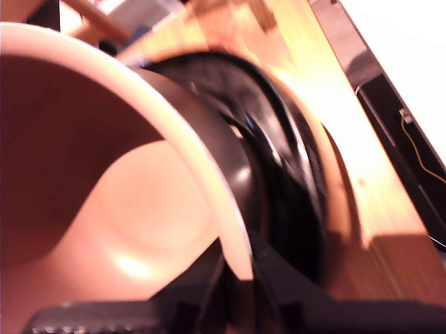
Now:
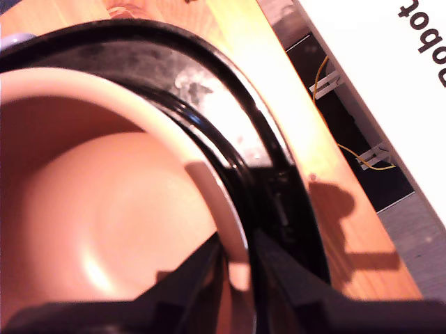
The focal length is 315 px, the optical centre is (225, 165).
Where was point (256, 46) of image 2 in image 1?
[318, 66]
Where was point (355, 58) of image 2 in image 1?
[406, 76]
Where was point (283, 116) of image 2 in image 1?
[337, 125]
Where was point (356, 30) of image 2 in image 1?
[409, 52]
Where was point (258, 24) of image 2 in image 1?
[322, 48]
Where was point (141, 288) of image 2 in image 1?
[195, 225]
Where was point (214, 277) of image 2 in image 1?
on the gripper
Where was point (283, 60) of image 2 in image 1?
[341, 77]
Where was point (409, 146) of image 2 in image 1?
out of view
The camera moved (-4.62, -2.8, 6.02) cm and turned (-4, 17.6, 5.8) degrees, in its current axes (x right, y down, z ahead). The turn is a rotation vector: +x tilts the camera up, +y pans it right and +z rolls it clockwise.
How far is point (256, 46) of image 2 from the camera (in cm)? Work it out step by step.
Same point in image 1: (318, 66)
Lens distortion: small
With the camera's turn undone = (318, 66) rotated by (4, -17.6, -5.8) degrees = (208, 41)
Disparity in x = 208 − 256 = -48 px
Pixels from centre = 208 − 225 = -17 px
Depth = (focal length × move right − pixels from centre × move ahead) ÷ disparity = (315 × (-4.62) − (-17) × 6.02) ÷ (-48) = (-1455.3 − (-102.34)) ÷ (-48) = -1352.96 ÷ (-48) = 28.2 cm
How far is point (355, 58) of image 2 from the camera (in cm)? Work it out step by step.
Same point in image 1: (406, 76)
Lens distortion: small
With the camera's turn undone = (406, 76) rotated by (4, -17.6, -5.8) degrees = (287, 51)
Disparity in x = 287 − 355 = -68 px
Pixels from centre = 287 − 225 = 62 px
Depth = (focal length × move right − pixels from centre × move ahead) ÷ disparity = (315 × (-4.62) − 62 × 6.02) ÷ (-68) = (-1455.3 − 373.24) ÷ (-68) = -1828.54 ÷ (-68) = 26.9 cm
